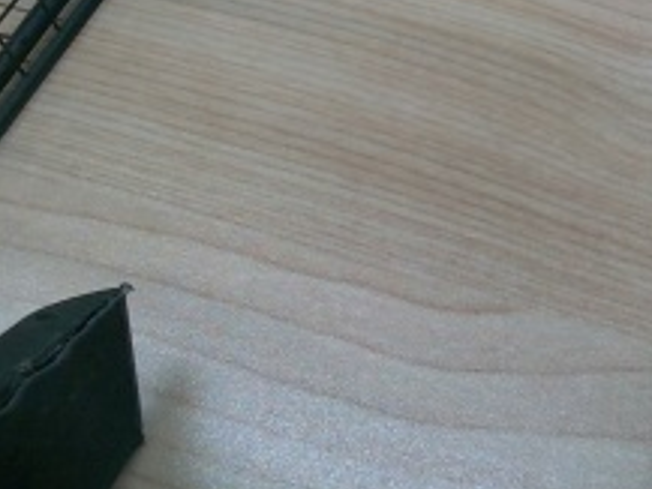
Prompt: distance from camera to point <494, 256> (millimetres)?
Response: 107 mm.

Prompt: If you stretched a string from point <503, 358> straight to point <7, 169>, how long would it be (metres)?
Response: 0.094 m.

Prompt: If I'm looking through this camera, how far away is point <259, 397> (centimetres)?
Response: 9.9 cm.

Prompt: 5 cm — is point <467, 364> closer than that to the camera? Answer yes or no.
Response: No.

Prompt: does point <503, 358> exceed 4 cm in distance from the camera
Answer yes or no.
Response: Yes.

